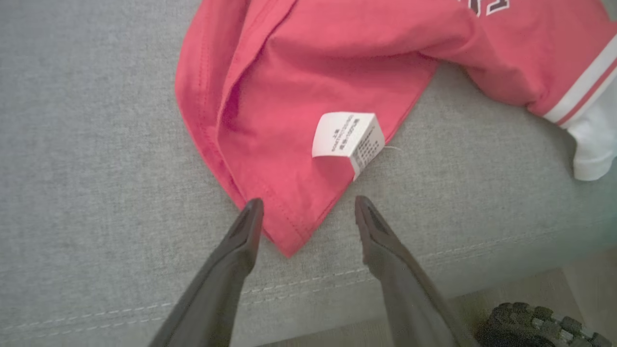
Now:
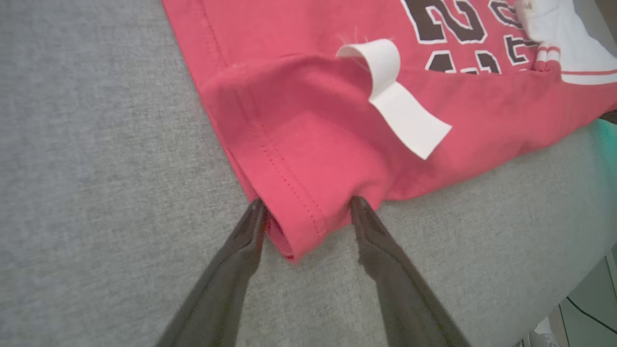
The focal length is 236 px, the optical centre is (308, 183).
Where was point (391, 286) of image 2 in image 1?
on the gripper
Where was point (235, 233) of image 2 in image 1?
on the gripper
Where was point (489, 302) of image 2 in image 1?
[488, 133]
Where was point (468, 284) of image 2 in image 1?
[455, 104]
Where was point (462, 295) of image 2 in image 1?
[448, 111]
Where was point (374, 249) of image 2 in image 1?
on the gripper
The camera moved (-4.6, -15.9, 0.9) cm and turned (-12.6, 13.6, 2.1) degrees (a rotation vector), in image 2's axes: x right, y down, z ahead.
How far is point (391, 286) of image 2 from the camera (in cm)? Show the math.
Same point in image 1: it moves with the camera, so can't triangulate
Estimated depth ~ 7.0 cm
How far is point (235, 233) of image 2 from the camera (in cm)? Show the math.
Same point in image 1: it moves with the camera, so can't triangulate
Estimated depth ~ 8.2 cm
